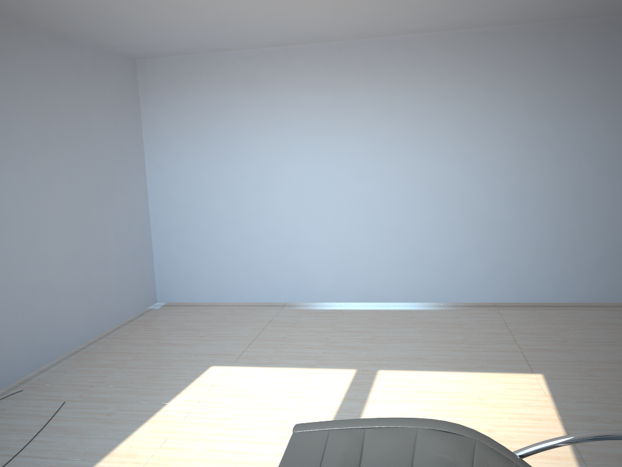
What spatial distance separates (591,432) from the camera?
1.87m

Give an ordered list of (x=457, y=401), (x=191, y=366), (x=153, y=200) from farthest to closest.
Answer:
(x=153, y=200) > (x=191, y=366) > (x=457, y=401)

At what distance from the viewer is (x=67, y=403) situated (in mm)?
3910

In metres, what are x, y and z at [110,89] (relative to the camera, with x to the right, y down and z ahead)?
(-2.12, -1.53, 5.72)

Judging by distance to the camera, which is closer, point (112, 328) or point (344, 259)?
point (112, 328)

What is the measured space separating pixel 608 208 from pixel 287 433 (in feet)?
13.7

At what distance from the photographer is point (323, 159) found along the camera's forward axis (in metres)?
6.02

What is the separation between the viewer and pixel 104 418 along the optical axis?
3634 millimetres

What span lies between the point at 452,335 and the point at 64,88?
167 inches

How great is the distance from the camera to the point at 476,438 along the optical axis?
1850 mm

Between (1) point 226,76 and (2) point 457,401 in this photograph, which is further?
(1) point 226,76

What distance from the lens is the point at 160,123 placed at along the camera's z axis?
6.32 m

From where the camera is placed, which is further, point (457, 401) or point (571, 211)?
point (571, 211)

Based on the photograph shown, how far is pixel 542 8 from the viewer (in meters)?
4.92

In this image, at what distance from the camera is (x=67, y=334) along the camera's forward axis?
4.92 m

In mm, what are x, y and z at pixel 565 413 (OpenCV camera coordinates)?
(1603, 1132, 3398)

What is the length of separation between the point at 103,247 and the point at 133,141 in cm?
135

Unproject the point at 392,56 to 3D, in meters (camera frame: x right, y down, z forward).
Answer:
(0.87, -1.88, 5.74)

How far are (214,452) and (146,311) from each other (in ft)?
11.6

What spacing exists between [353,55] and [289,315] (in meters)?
2.90

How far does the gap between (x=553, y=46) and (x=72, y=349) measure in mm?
5528

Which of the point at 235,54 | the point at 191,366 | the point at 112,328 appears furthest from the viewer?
the point at 235,54

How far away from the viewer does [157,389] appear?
408 centimetres
